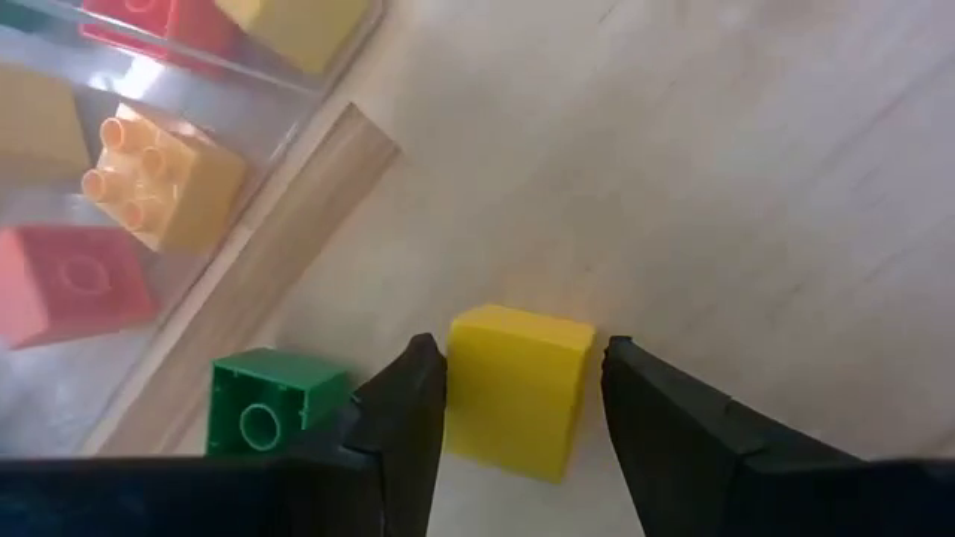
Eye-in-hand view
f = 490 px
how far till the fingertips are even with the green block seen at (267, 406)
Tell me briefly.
That'd be 1.2 centimetres.
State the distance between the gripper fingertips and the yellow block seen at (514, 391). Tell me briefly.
Close to 0.8 centimetres.
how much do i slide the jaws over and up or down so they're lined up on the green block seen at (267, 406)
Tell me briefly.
I'd say 6.7 centimetres left and 2.2 centimetres down.
